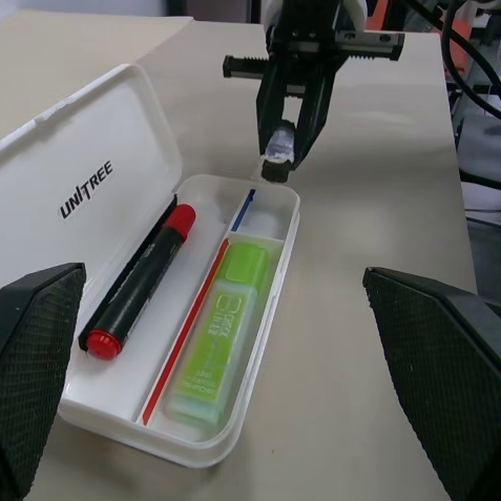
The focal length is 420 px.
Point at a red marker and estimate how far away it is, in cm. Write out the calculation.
Position in the image: (138, 279)
Opposite edges: (129, 273), (156, 288)
Span in pixels = √((156 − 129)² + (288 − 273)²) = 31 px
Real span ≈ 1.7 cm
Distance = focal length × real span / span in pixels = 420 × 1.7 / 31 = 23.0 cm
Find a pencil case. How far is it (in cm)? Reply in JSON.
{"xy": [20, 211], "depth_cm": 17.6}
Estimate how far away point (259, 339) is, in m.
0.203
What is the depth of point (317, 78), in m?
0.262
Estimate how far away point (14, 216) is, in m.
0.173
